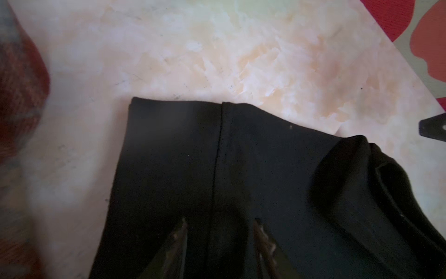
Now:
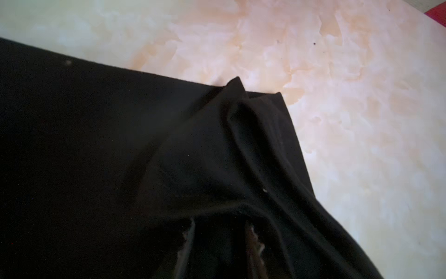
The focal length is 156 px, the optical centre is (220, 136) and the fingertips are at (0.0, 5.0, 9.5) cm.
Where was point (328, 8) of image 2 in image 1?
[374, 67]
